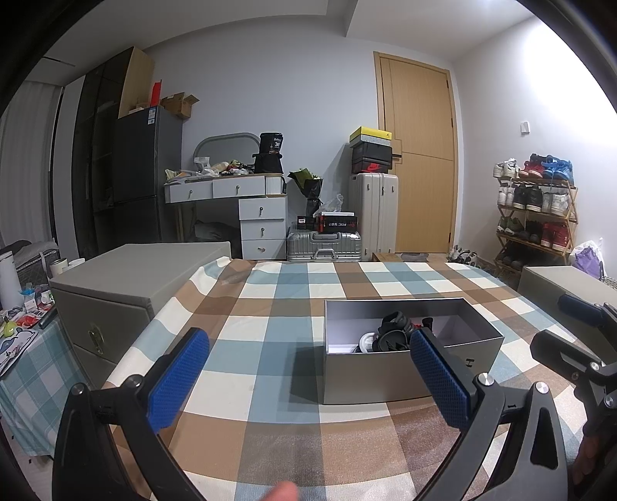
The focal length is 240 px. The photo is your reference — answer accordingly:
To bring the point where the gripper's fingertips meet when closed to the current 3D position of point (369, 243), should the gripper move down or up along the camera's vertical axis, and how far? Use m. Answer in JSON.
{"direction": "up", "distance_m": 0.179}

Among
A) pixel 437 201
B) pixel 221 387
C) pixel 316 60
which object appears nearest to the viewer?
pixel 221 387

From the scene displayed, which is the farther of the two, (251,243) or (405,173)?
(405,173)

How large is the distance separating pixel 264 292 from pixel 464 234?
245.9 cm

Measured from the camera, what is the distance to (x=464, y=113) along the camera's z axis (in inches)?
69.21

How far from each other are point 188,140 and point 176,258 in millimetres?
1988

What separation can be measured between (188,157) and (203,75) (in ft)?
2.974

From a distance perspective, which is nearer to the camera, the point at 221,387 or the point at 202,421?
the point at 202,421

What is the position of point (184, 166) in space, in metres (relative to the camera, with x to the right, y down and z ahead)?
(-1.192, -0.927, 1.918)

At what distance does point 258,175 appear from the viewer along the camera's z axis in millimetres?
1570

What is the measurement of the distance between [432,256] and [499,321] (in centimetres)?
211.6

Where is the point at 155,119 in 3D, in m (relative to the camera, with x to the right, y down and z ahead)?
(-1.211, -1.136, 1.326)

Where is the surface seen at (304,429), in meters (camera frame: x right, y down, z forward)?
(-0.004, 0.141, 0.166)

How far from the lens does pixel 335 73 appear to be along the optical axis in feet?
5.632

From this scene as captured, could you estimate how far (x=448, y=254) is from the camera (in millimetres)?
2169

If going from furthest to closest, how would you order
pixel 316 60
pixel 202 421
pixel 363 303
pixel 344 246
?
pixel 316 60
pixel 344 246
pixel 363 303
pixel 202 421

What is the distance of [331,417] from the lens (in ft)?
0.584

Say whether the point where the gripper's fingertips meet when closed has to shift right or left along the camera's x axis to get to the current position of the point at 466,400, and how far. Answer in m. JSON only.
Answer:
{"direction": "right", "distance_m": 0.052}

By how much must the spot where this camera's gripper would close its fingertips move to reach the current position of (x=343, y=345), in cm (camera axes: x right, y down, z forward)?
(4.2, 6.6, 14.8)

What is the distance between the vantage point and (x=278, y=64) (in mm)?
1660

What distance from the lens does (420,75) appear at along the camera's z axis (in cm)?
171.0

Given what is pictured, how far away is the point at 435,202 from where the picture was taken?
2.153m

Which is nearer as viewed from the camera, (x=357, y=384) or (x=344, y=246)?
(x=357, y=384)

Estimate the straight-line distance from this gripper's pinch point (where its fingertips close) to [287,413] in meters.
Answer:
0.115

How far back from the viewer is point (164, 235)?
1.690 metres

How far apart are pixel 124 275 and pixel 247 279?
0.268 metres

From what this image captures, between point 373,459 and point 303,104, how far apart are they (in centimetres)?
232.2
